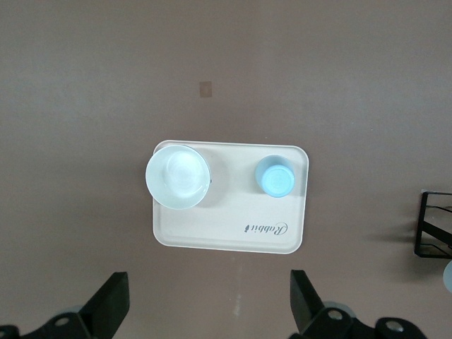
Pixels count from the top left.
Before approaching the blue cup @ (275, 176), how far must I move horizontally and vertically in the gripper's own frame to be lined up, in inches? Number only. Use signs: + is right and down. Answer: (3.4, -1.2)
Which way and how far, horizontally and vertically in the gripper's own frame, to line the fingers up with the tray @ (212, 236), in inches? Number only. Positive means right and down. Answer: (-0.9, 4.2)
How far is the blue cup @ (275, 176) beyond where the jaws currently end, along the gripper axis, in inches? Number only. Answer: 11.5
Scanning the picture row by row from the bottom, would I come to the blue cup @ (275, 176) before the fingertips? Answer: no
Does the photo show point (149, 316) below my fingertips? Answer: yes
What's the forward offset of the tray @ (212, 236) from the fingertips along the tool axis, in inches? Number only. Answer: 15.7
